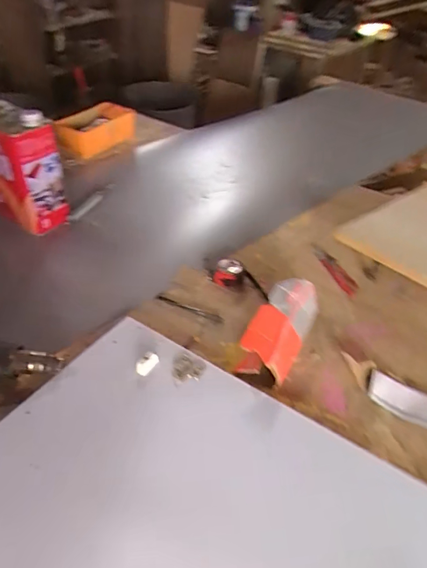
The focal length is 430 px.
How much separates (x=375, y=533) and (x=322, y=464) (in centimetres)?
9.8

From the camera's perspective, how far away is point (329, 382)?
2.370 ft

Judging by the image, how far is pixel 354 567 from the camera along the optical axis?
515mm

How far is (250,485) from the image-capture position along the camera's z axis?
22.67 inches

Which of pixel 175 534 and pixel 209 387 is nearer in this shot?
pixel 175 534

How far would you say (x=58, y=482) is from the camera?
0.58 metres

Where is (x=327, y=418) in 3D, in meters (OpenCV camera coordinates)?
(0.180, 0.213, 0.682)

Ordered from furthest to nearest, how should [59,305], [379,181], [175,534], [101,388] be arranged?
[379,181] → [59,305] → [101,388] → [175,534]

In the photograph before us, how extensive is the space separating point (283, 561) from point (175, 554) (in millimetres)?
130

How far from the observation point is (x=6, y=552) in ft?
1.68

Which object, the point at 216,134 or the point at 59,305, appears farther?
the point at 216,134

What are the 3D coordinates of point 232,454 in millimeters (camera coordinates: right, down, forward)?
(27, 240, 607)

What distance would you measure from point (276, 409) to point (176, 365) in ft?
0.58

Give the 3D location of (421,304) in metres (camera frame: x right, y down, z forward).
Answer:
(0.421, 0.041, 0.875)

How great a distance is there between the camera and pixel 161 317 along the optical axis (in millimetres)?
835

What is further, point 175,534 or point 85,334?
point 85,334

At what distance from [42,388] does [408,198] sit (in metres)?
0.91

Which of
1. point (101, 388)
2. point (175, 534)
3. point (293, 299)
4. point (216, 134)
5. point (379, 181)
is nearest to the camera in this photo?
point (175, 534)

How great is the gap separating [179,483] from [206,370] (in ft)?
0.61

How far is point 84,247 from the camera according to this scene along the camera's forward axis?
1.02 m

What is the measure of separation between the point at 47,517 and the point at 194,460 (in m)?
0.20

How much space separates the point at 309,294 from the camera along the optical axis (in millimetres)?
823

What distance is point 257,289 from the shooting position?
0.91m
